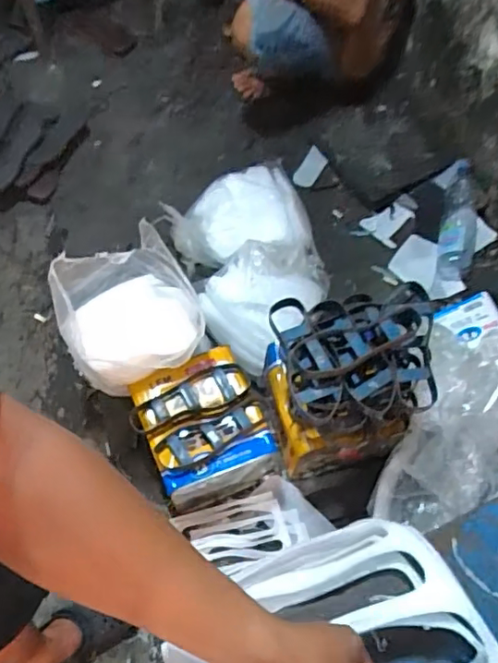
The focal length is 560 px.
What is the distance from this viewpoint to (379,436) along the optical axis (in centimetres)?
113.8

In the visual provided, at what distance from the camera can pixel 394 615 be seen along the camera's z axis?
18.32 inches

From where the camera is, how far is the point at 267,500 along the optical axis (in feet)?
4.08

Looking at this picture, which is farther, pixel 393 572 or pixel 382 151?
pixel 382 151

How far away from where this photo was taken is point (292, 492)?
49.18 inches

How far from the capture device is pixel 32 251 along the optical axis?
1.63 metres

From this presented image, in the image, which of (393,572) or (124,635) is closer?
(393,572)

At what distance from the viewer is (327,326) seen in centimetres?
107.9

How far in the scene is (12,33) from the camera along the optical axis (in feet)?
6.63

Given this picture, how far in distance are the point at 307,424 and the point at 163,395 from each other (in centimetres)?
29.6

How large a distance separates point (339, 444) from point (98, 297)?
570mm

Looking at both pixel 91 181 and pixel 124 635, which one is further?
pixel 91 181

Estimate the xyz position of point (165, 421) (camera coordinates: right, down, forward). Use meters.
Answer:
(-0.170, 0.188, 1.121)

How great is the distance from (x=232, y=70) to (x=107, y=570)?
67.89 inches

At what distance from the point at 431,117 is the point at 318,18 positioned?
1.293ft

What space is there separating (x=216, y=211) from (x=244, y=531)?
817mm

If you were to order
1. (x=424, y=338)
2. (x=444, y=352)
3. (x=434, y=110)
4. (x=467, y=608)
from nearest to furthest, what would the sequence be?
(x=467, y=608) → (x=424, y=338) → (x=444, y=352) → (x=434, y=110)

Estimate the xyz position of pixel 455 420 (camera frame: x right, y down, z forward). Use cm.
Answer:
(40.2, 18.3, 112.6)

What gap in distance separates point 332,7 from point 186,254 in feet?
2.20

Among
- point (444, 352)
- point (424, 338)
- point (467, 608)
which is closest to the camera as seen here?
point (467, 608)

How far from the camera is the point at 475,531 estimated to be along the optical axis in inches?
21.59

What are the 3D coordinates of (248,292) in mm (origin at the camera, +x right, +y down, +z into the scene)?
(-6, -83, 1399)

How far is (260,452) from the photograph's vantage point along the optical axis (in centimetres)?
109.1
